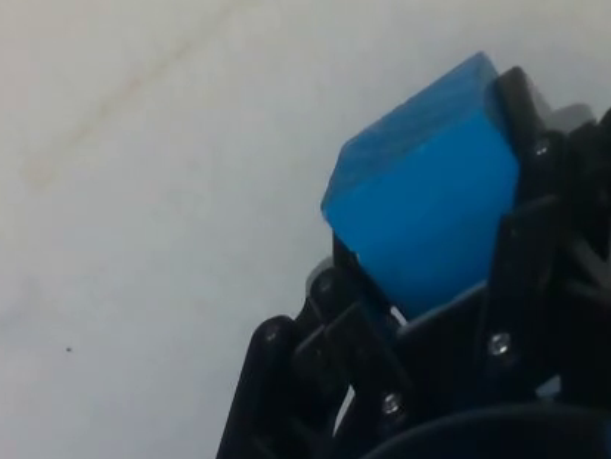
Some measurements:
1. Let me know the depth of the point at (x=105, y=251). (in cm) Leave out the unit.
51.7
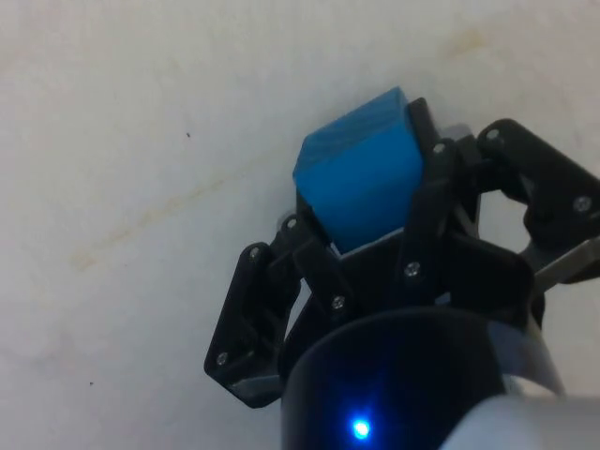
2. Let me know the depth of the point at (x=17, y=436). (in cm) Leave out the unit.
49.7
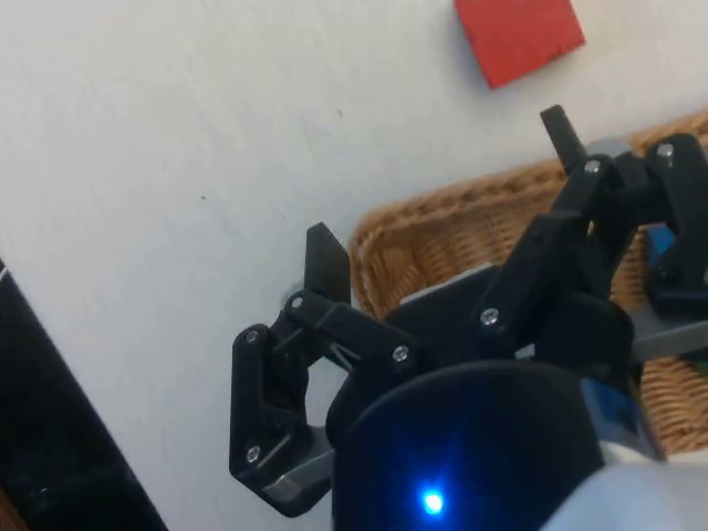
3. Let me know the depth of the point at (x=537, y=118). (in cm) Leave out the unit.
39.2
